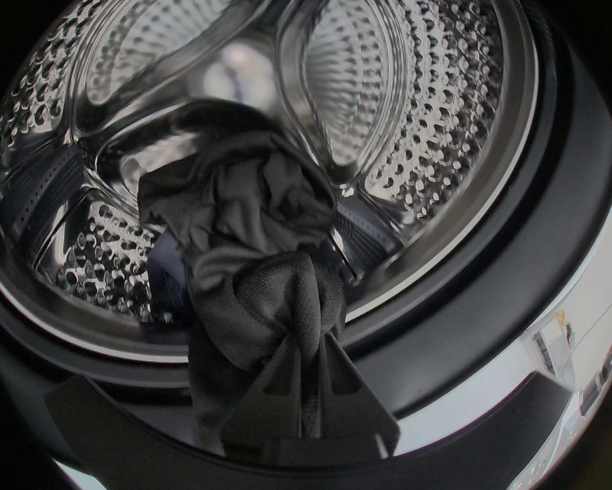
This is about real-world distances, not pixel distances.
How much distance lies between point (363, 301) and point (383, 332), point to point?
2.6 cm
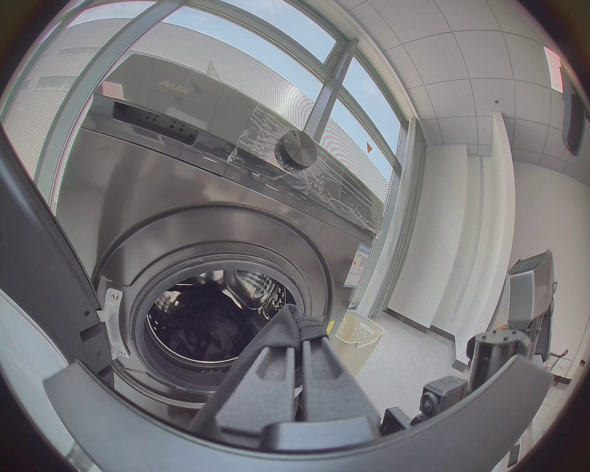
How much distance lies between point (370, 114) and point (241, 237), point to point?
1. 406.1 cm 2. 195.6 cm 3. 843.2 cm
2. 195.6 cm
